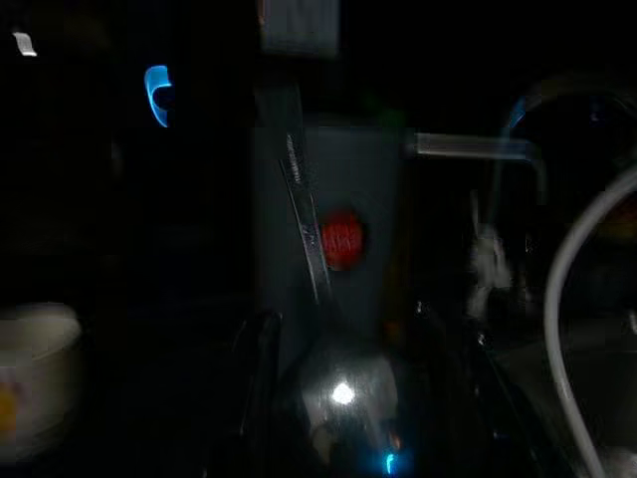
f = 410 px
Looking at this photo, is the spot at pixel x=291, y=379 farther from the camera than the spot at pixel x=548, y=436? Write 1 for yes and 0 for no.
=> 1
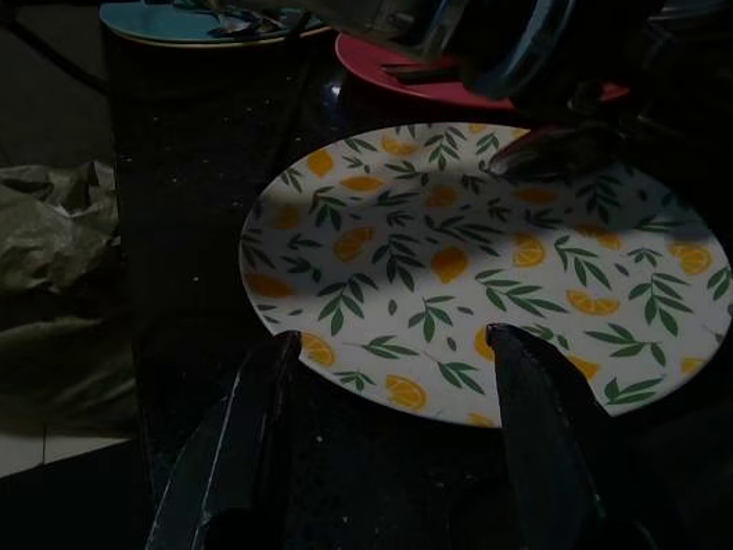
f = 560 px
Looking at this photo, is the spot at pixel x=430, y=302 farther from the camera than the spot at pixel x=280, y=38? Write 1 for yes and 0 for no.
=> 0
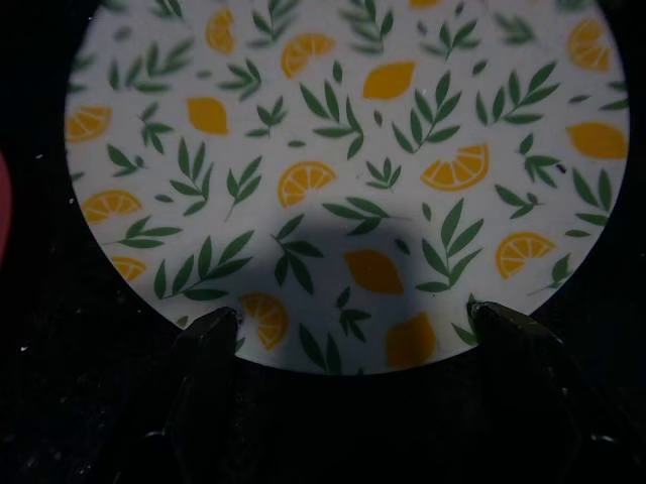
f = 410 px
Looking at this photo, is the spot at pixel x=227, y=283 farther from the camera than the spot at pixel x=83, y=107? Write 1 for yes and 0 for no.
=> 0
